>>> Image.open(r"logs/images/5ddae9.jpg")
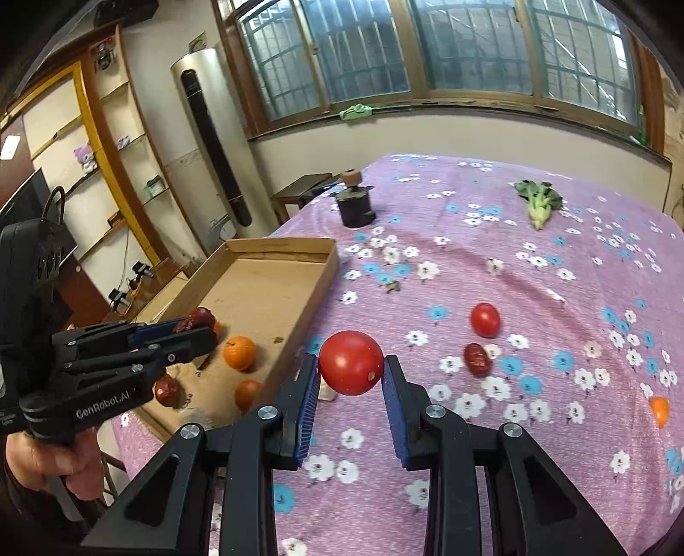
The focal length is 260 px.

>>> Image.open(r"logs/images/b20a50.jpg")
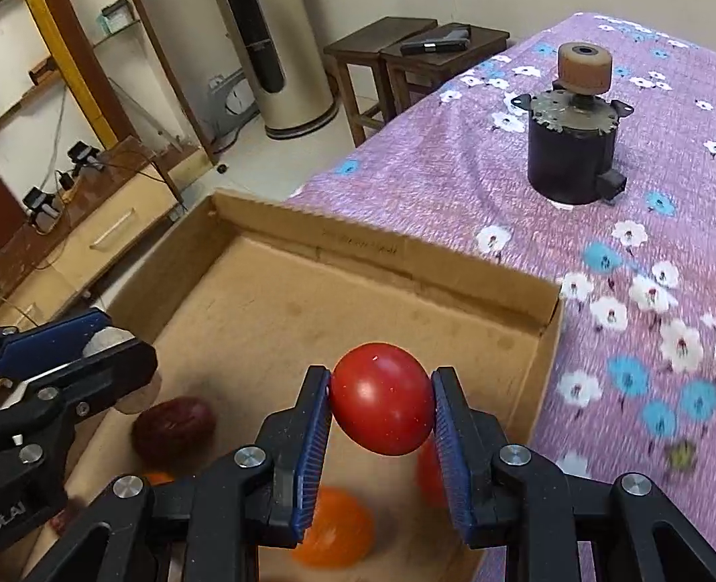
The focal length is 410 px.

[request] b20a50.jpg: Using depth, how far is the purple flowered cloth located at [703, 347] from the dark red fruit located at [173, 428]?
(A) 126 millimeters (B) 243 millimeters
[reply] B
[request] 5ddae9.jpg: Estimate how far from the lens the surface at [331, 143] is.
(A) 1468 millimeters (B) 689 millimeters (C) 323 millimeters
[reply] A
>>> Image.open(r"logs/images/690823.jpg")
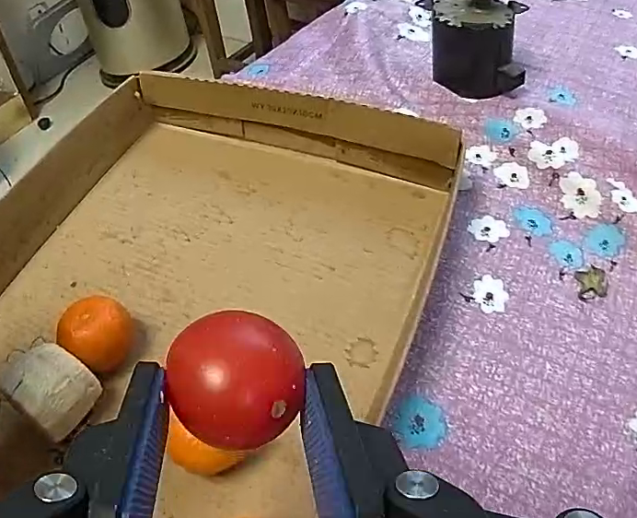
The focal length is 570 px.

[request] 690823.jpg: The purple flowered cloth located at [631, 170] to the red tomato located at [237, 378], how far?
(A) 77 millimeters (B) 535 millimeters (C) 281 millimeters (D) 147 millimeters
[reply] C
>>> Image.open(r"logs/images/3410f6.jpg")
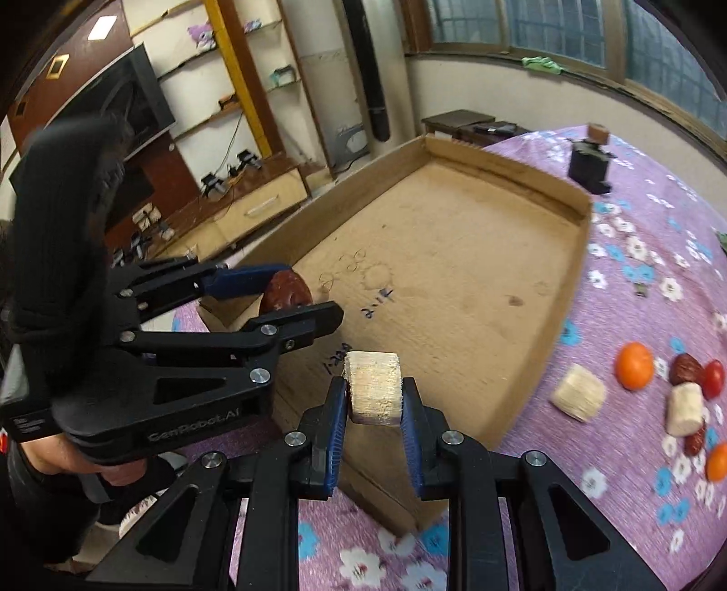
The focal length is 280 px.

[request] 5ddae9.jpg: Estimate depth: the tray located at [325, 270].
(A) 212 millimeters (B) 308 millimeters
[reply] B
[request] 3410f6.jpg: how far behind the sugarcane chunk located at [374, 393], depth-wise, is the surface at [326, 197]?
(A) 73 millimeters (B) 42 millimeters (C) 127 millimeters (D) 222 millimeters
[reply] C
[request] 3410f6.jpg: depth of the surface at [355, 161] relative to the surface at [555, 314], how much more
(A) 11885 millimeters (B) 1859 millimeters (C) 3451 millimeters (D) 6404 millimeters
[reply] B
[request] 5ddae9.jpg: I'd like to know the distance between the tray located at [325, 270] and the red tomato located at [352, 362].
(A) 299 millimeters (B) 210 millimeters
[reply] B
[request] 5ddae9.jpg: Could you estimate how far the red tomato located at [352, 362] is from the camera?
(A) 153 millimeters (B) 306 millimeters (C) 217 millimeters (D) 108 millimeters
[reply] D
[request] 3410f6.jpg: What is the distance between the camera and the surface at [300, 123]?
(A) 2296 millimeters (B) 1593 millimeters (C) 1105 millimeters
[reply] B
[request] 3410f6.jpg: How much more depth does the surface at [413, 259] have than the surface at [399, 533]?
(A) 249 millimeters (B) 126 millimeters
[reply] B
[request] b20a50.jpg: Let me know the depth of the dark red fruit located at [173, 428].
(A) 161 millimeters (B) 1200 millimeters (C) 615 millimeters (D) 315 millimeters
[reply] A
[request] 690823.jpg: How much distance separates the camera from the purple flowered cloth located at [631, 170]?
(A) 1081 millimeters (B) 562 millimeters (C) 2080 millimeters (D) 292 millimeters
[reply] D
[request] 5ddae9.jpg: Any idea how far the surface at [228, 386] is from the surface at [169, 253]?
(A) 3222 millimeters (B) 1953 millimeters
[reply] B
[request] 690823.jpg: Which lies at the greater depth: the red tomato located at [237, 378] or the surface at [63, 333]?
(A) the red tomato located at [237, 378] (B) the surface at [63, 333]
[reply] B
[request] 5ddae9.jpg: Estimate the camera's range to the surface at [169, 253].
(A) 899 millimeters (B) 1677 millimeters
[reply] B
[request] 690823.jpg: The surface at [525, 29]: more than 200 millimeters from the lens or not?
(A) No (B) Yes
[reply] B
